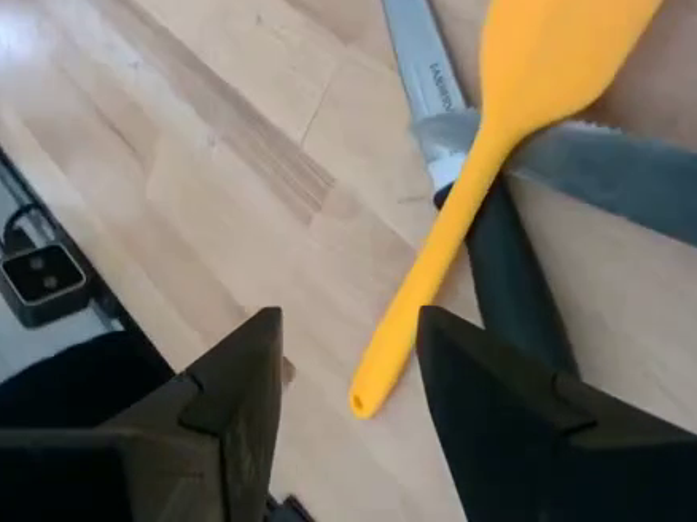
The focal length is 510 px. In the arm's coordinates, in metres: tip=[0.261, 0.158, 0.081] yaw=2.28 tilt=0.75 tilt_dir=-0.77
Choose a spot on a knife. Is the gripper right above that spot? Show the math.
Knife: pixel (513, 292)
Spot straight below the gripper: (487, 231)
Gap right in the image ≈ 0.012 m
Gap up in the image ≈ -0.017 m
Image right, in the arm's axes = (cos(yaw), sin(yaw)) = (cos(2.28), sin(2.28)) = (-0.651, 0.759)
Image up, in the arm's axes = (-sin(yaw), cos(yaw)) = (-0.759, -0.651)
Move = gap right × image right + gap up × image up = 0.012 × (-0.651, 0.759) + (-0.017) × (-0.759, -0.651) = (0.005, 0.020) m
Target = tip + move = (0.261, 0.158) + (0.005, 0.020) = (0.266, 0.178) m
Distance to move = √(0.005² + 0.020²) = 0.021 m
Lined up (within 0.02 m)? 0.021 ≥ 0.02, so no
